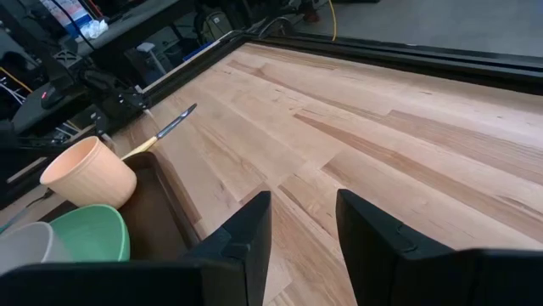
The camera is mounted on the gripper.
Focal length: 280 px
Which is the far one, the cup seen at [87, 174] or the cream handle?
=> The cream handle
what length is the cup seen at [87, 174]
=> Approx. 11.4 centimeters
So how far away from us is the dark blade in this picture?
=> Approx. 52.9 centimeters
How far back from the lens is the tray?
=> Approx. 33.2 centimeters
